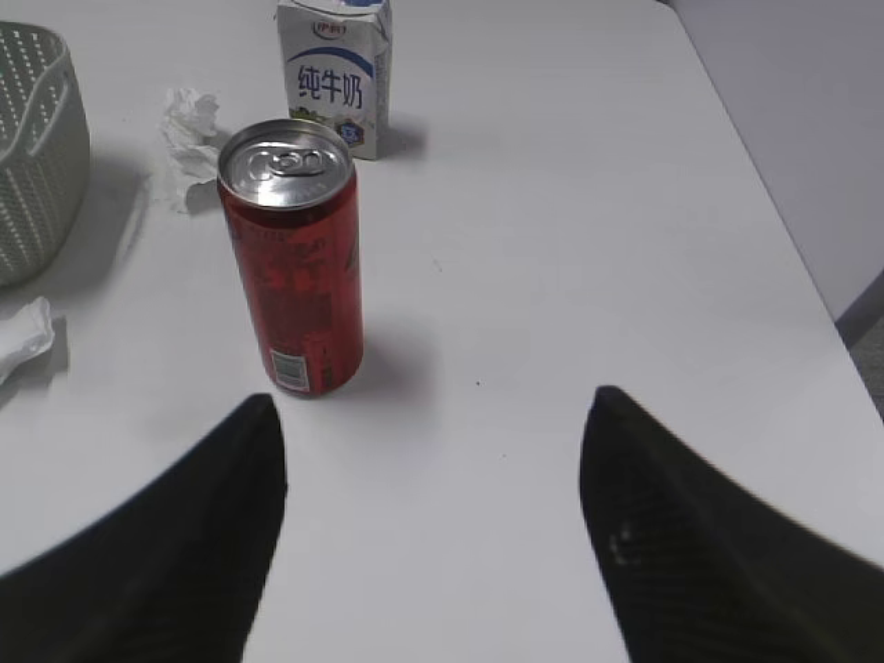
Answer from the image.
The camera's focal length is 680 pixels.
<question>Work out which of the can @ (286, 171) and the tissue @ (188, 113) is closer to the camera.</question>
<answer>Closer: the can</answer>
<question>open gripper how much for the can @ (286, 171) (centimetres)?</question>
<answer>Looks like 5.0 cm.</answer>
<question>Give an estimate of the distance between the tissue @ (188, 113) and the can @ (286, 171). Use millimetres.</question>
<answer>Roughly 234 mm in a straight line.</answer>
